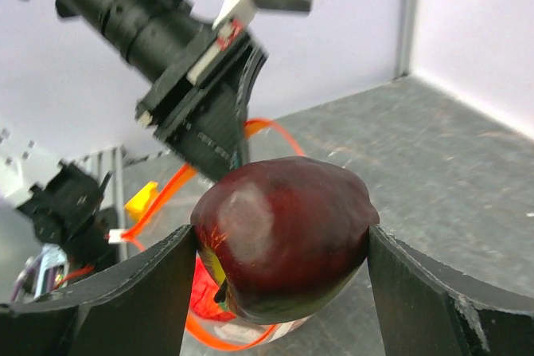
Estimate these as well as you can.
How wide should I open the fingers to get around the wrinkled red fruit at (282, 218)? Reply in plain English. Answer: Roughly 79 millimeters.
